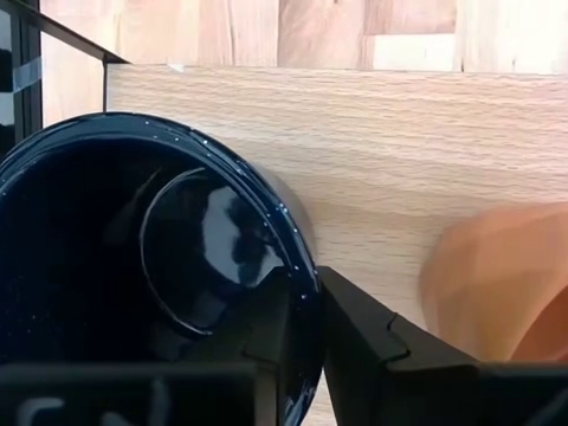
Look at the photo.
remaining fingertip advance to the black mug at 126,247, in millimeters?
Along where the gripper points, the separation between its tips and the black mug at 126,247 is 37 mm.
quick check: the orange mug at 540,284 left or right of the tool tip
Relative to my fingers, the orange mug at 540,284 is on my right.
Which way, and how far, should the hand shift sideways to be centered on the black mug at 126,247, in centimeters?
Lining my fingers up with the black mug at 126,247 takes a sideways move of 6.6 cm left.
